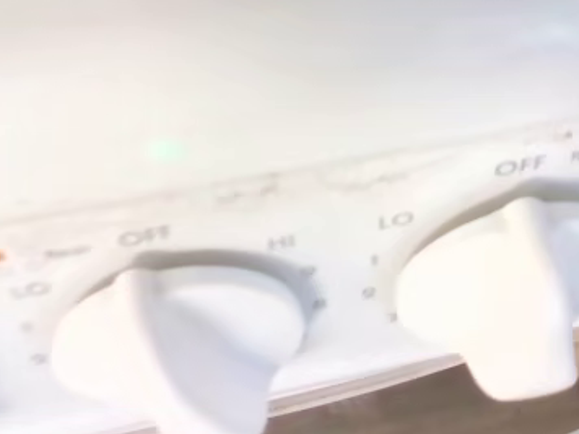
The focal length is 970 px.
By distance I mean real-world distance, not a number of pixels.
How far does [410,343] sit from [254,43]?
10.4cm

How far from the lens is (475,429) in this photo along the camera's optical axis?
1.068 metres

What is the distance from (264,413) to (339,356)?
29 millimetres

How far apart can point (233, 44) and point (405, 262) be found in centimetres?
7.0

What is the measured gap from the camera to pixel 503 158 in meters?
0.177

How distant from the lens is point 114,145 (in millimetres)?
155

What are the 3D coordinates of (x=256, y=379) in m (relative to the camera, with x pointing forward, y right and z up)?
(0.204, -0.007, -0.034)

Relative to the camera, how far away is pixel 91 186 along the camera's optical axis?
6.35 inches

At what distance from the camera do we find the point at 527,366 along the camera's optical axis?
0.194 m

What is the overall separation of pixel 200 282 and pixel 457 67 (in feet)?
0.204

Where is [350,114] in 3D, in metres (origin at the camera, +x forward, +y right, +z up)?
(0.159, 0.010, 0.017)

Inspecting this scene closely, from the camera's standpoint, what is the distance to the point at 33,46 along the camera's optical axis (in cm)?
14.7

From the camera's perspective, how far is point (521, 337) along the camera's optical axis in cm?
18.9

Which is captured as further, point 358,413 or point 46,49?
point 358,413

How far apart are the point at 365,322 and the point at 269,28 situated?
0.089 meters

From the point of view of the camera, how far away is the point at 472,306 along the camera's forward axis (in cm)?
19.7

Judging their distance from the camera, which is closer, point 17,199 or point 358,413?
point 17,199

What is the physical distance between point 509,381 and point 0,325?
0.102 meters

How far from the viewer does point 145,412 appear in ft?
0.637

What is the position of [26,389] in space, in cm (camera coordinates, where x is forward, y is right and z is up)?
(21.5, -5.6, -3.7)
